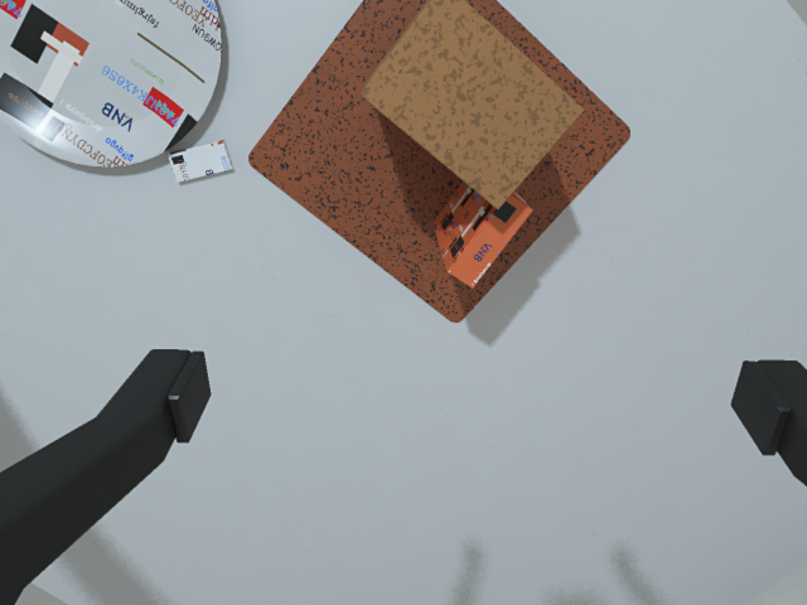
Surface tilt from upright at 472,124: 90°
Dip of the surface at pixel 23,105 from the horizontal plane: 22°
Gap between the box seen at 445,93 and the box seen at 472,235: 0.007 metres
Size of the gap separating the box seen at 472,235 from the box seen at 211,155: 0.201 metres
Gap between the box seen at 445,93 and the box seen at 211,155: 0.146 metres
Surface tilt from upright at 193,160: 90°
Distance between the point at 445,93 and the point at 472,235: 0.119 metres
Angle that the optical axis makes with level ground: 69°
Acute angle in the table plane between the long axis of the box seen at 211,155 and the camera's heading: 81°
